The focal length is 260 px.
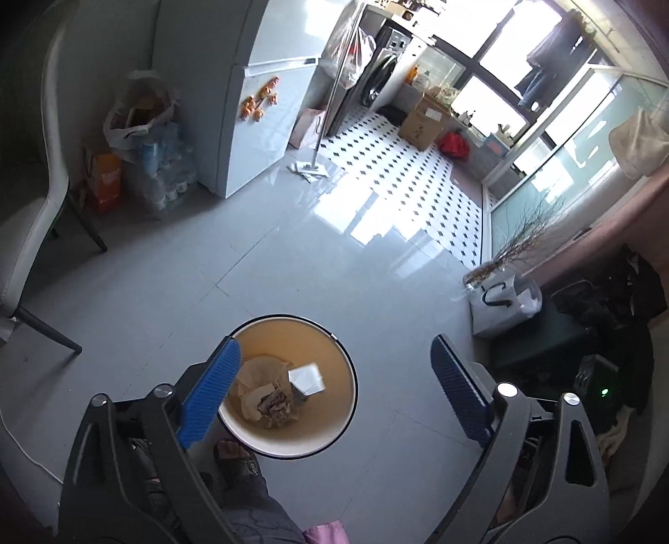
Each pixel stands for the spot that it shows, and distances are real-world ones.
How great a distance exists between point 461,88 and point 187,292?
285.4 cm

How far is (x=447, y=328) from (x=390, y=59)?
159.4 cm

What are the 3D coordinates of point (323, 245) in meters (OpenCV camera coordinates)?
(-0.046, -0.097, 1.083)

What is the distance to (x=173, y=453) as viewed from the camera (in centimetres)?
4.8

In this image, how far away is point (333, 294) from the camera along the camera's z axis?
3.227ft

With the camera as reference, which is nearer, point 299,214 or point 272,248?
point 272,248

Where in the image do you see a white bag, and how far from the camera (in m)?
[502, 301], 1.024 m

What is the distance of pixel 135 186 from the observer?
724 mm

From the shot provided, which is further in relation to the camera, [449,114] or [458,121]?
[458,121]

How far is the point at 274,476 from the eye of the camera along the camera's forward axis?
576 millimetres

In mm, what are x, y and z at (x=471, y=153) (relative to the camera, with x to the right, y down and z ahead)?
(1424, -1188, 2203)

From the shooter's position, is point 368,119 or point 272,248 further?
point 368,119

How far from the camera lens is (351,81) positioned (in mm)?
1082

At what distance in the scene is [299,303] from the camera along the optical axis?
91.1 cm

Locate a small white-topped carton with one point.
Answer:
[307,377]

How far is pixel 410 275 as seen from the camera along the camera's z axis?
1196 mm

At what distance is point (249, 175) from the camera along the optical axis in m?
1.032

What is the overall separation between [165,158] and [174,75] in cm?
32.2

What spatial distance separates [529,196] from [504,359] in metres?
1.091

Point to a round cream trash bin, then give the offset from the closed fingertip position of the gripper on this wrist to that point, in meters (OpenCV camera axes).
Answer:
(335, 356), offset (0.002, 0.122, 0.309)
